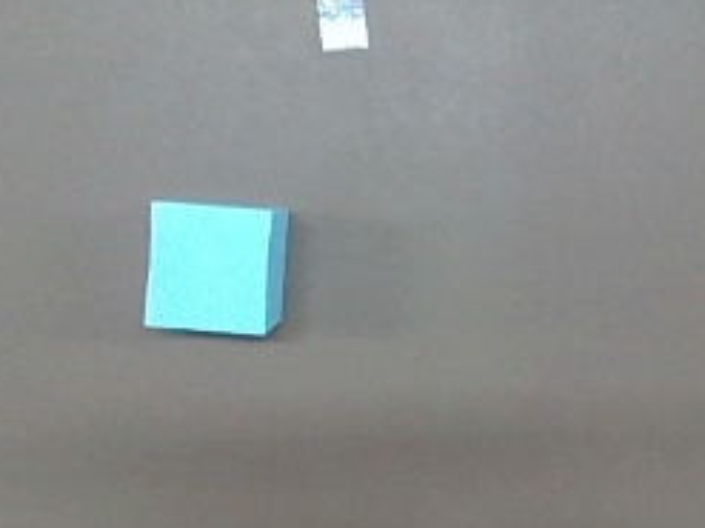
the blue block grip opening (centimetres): 6.5
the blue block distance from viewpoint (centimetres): 53.1
